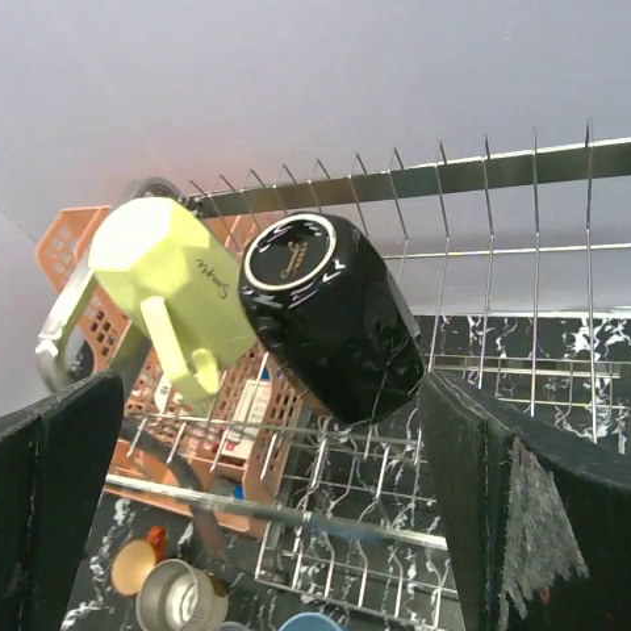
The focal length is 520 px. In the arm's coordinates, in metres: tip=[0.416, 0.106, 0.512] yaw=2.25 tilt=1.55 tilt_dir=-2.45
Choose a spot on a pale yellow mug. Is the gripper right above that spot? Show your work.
Pale yellow mug: at (159, 263)
Going straight down, the gripper lands at: (481, 618)
Gap right in the picture ≈ -0.099 m
Gap up in the picture ≈ 0.135 m
Picture right, in the arm's axes = (cos(yaw), sin(yaw)) = (cos(2.25), sin(2.25)) = (-0.628, 0.778)
Picture up, in the arm's axes = (-sin(yaw), cos(yaw)) = (-0.778, -0.628)
Move = gap right * picture right + gap up * picture up = -0.099 * (-0.628, 0.778) + 0.135 * (-0.778, -0.628) = (-0.043, -0.162) m
Target = tip + move = (0.416, 0.106) + (-0.043, -0.162) = (0.373, -0.056) m
Length of the move = sqrt((-0.043)^2 + (-0.162)^2) = 0.168 m
Lined up (within 0.02 m)? 0.168 >= 0.02, so no
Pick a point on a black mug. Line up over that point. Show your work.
Black mug: at (322, 303)
Going straight down, the gripper lands at: (481, 618)
Gap right in the picture ≈ 0.000 m
Gap up in the picture ≈ 0.071 m
Picture right, in the arm's axes = (cos(yaw), sin(yaw)) = (cos(2.25), sin(2.25)) = (-0.628, 0.778)
Picture up, in the arm's axes = (-sin(yaw), cos(yaw)) = (-0.778, -0.628)
Move = gap right * picture right + gap up * picture up = 0.000 * (-0.628, 0.778) + 0.071 * (-0.778, -0.628) = (-0.055, -0.045) m
Target = tip + move = (0.416, 0.106) + (-0.055, -0.045) = (0.361, 0.061) m
Length of the move = sqrt((-0.055)^2 + (-0.045)^2) = 0.071 m
Lined up already (within 0.02 m)? 0.071 >= 0.02, so no
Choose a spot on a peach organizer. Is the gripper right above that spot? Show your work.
Peach organizer: at (235, 235)
Going straight down, the gripper lands at: (481, 618)
Gap right in the picture ≈ -0.150 m
Gap up in the picture ≈ 0.343 m
Picture right, in the arm's axes = (cos(yaw), sin(yaw)) = (cos(2.25), sin(2.25)) = (-0.628, 0.778)
Picture up, in the arm's axes = (-sin(yaw), cos(yaw)) = (-0.778, -0.628)
Move = gap right * picture right + gap up * picture up = -0.150 * (-0.628, 0.778) + 0.343 * (-0.778, -0.628) = (-0.173, -0.332) m
Target = tip + move = (0.416, 0.106) + (-0.173, -0.332) = (0.243, -0.226) m
Length of the move = sqrt((-0.173)^2 + (-0.332)^2) = 0.374 m
Lined up (within 0.02 m)? 0.374 >= 0.02, so no
